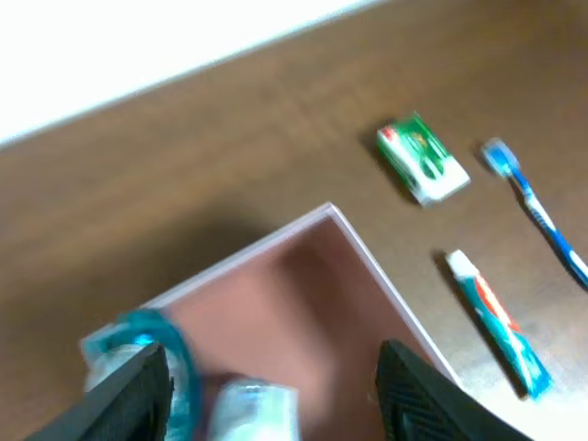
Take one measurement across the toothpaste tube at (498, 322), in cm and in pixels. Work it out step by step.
True span ≈ 14.6 cm
Opposite edges: (454, 252), (543, 391)
Apparent span = √((543 - 454)² + (391 - 252)²) = 165 px
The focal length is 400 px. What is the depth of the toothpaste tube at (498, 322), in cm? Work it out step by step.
Depth = focal length · true span / apparent span = 400 · 14.6 / 165 = 35.4 cm
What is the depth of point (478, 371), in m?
0.366
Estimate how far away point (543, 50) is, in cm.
54.2
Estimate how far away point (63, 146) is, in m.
0.392
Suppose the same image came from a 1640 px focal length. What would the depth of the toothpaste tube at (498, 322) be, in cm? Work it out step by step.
Depth = focal length · true span / apparent span = 1640 · 14.6 / 165 = 145.1 cm
